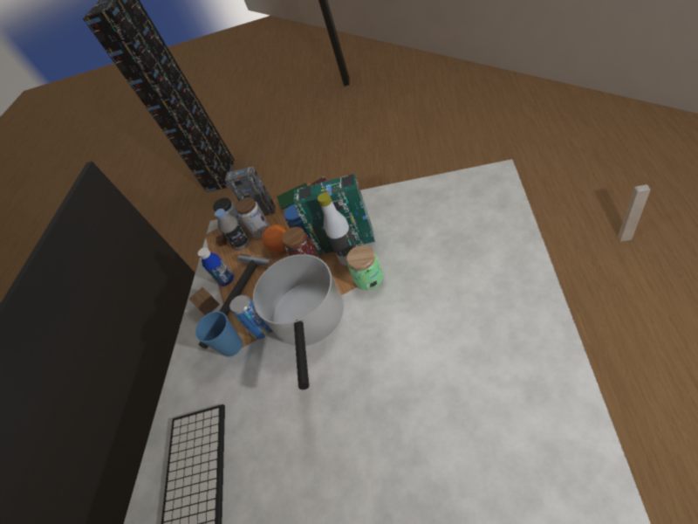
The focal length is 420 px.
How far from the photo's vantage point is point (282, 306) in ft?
3.691

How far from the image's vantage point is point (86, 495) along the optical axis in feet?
3.479

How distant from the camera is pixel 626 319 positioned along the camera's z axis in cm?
170.8

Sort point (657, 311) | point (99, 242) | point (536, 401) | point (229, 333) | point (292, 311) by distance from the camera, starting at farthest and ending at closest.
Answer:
point (657, 311), point (99, 242), point (292, 311), point (229, 333), point (536, 401)

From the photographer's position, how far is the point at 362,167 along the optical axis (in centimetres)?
274.4

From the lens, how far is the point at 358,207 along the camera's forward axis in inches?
42.36

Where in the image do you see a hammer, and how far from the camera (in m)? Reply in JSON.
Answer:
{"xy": [242, 280], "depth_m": 1.194}

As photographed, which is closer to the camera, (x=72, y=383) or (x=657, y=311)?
(x=72, y=383)

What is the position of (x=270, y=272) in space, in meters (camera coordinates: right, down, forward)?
(-0.200, 0.025, 1.073)

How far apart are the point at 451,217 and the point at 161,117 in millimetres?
2130

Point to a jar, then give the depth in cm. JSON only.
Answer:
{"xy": [365, 267], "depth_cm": 101.7}

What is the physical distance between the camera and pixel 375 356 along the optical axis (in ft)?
3.177

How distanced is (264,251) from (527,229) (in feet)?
2.419

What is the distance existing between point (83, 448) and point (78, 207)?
63.9 cm

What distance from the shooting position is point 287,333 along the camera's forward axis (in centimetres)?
98.6

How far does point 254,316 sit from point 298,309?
131 mm

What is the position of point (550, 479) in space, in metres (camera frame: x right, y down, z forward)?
(0.352, 0.379, 0.737)

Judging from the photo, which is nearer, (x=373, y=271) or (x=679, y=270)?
(x=373, y=271)

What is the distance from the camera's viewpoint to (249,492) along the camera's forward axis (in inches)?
33.81

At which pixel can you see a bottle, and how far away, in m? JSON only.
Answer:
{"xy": [336, 229], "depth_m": 1.046}
